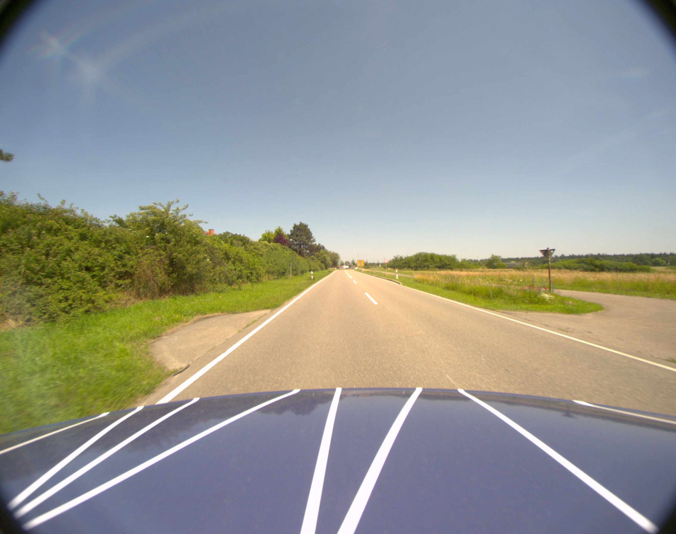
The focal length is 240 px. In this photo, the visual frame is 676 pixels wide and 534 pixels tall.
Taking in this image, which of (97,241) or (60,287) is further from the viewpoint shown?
(97,241)

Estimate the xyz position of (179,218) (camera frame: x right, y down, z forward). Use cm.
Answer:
(-880, -281, 1308)

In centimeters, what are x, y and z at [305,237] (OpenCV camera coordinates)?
(-842, -783, 5882)

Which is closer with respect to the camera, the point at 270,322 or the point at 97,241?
the point at 270,322

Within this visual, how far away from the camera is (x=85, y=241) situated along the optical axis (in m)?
8.51

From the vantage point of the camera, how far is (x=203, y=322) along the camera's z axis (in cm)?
745

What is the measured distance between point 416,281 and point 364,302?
44.3ft

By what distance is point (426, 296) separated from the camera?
13.1 m

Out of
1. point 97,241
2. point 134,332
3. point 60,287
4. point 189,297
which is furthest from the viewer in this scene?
point 189,297

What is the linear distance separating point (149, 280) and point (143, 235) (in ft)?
6.93

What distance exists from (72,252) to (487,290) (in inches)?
678

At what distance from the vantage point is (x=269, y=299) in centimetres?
1049

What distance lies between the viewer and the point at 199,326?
7.02 m

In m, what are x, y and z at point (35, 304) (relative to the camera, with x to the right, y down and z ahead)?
(-8.31, 0.94, 6.48)

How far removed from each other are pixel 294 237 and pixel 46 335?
5498cm

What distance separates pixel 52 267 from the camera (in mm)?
6799

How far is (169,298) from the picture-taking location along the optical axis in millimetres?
11416

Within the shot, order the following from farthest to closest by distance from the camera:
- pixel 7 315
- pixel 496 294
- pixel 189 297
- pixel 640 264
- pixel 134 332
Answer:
pixel 640 264 → pixel 189 297 → pixel 496 294 → pixel 7 315 → pixel 134 332

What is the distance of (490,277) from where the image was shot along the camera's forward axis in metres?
23.7

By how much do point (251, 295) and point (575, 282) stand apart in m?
21.6

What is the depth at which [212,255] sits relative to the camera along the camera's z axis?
1590 cm

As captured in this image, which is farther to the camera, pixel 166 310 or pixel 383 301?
pixel 383 301

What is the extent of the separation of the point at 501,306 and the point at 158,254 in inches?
600
